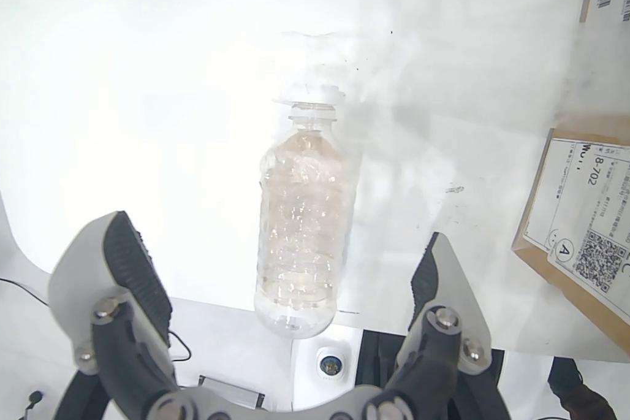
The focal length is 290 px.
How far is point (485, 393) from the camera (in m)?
0.074
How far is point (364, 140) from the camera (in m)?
0.222
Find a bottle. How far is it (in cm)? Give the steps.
Pixel: (307, 196)
Edges: (260, 218), (348, 222)
Span in the image = √((348 − 260)² + (222 − 218)²) = 88 px
Actual span ≈ 6.0 cm
Distance from the camera = focal length × actual span / span in the image = 290 × 6.0 / 88 = 19.8 cm
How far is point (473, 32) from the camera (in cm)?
18.5
